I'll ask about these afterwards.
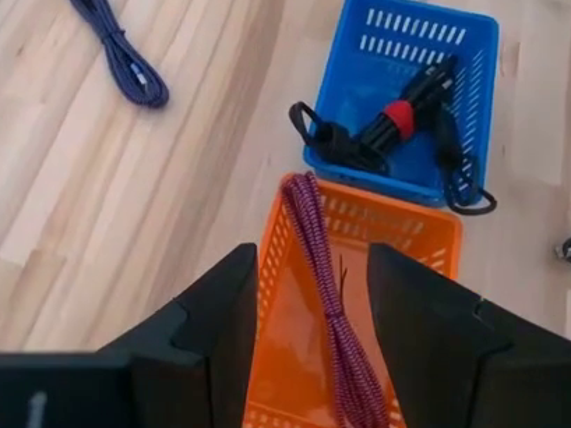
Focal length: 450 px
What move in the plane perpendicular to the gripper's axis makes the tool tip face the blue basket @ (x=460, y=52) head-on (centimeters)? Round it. 14 cm right and 4 cm up.
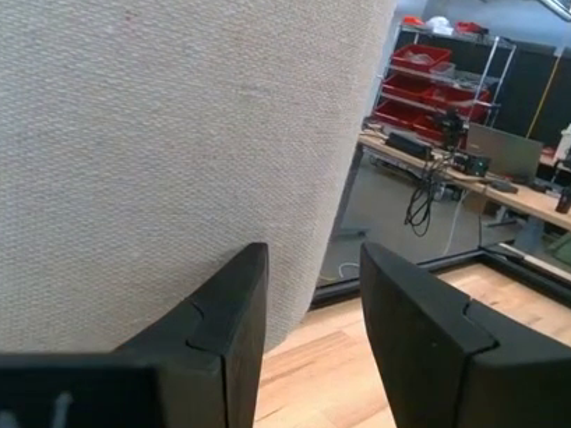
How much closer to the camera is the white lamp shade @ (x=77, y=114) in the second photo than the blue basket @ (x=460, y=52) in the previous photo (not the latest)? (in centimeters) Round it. 26 cm.
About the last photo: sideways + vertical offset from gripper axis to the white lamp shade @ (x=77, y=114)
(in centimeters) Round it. 5 cm left and 4 cm up.
